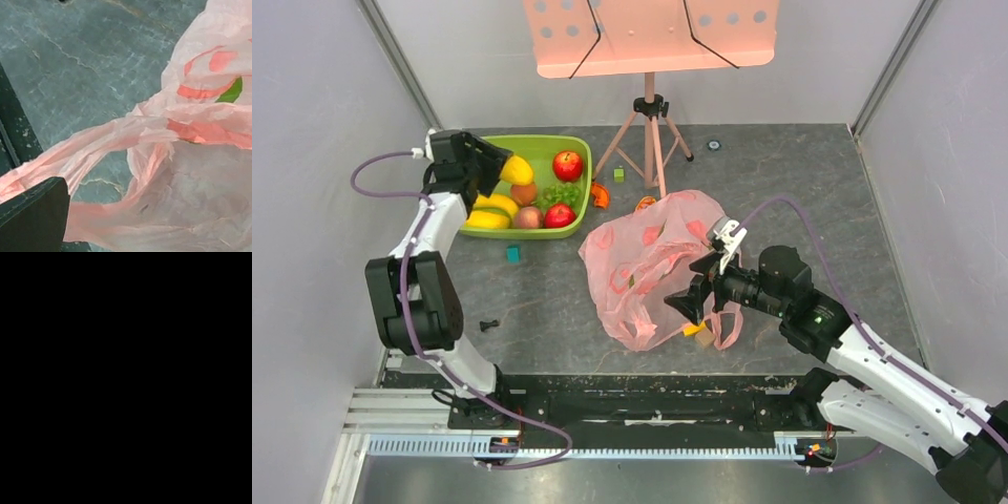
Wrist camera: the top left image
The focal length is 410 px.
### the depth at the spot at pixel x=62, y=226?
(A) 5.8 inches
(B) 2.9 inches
(A)

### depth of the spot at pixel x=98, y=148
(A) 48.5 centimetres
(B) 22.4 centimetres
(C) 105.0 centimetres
(B)

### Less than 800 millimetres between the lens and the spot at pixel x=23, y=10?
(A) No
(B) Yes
(B)

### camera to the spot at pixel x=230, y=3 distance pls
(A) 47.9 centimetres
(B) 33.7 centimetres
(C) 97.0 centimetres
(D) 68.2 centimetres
(B)

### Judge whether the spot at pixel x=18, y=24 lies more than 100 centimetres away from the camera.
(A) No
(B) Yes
(A)

